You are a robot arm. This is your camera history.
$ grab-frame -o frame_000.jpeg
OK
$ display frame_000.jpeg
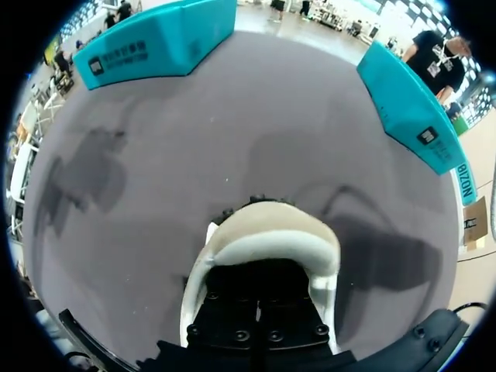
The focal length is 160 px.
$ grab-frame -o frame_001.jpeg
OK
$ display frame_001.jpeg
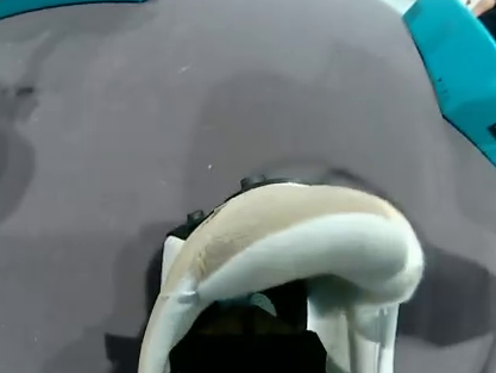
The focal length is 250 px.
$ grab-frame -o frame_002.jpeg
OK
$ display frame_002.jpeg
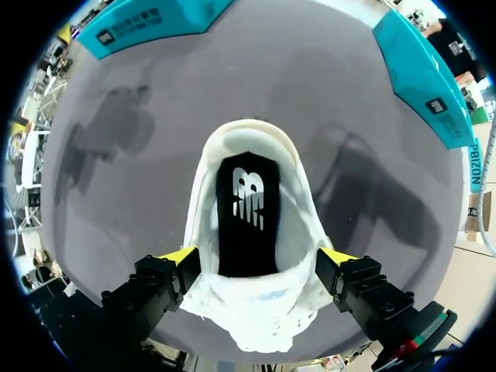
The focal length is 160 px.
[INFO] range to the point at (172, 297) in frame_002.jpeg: 61 millimeters.
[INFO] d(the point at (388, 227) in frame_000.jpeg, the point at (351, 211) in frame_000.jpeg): 87 millimeters.
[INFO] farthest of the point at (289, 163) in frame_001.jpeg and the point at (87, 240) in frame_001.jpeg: The point at (289, 163) in frame_001.jpeg.
